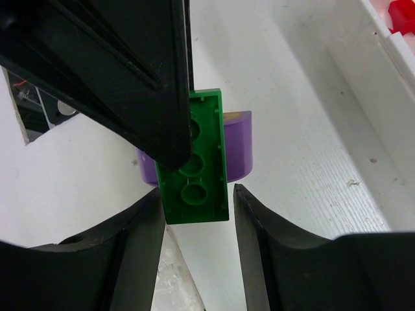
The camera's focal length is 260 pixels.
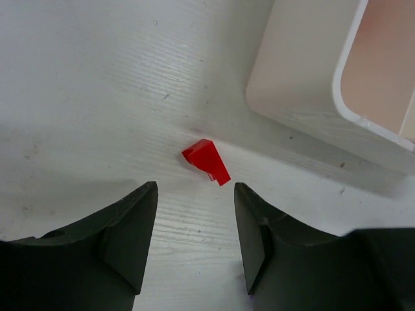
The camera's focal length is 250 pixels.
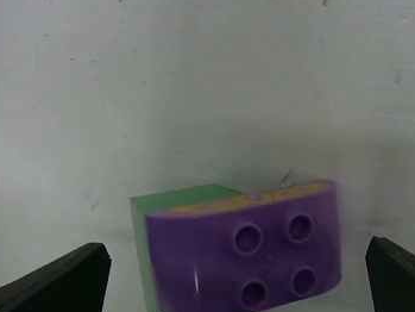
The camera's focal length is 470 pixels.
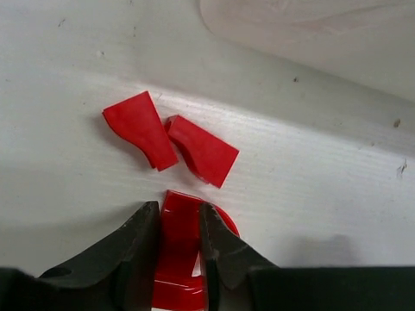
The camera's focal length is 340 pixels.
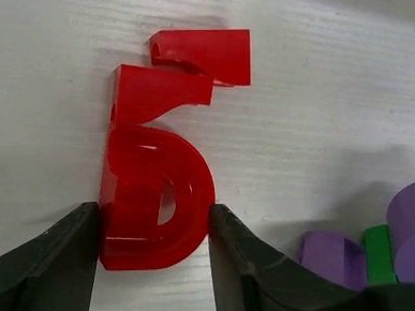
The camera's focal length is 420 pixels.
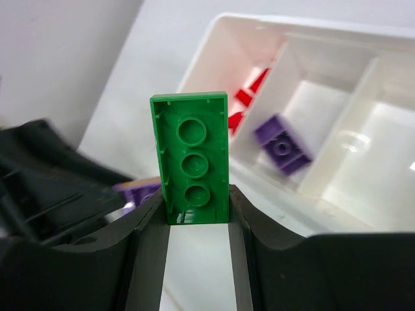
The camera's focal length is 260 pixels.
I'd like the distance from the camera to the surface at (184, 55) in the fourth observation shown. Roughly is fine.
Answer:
around 6 in
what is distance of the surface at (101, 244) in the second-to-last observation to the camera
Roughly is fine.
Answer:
around 6 in
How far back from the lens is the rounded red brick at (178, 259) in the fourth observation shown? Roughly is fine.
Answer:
around 6 in
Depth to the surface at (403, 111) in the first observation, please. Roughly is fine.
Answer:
around 7 in
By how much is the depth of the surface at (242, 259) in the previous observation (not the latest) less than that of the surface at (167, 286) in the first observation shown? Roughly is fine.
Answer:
7 in
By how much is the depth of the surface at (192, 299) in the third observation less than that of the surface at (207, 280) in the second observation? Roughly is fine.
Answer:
3 in
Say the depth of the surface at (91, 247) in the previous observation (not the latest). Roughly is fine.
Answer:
around 5 in
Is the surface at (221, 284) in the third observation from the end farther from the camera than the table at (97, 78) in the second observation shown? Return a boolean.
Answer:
false
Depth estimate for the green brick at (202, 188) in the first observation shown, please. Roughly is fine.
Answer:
around 5 in
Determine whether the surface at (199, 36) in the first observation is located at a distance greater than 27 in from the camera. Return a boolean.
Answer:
false
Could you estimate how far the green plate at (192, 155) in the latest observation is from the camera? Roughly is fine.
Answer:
around 5 in
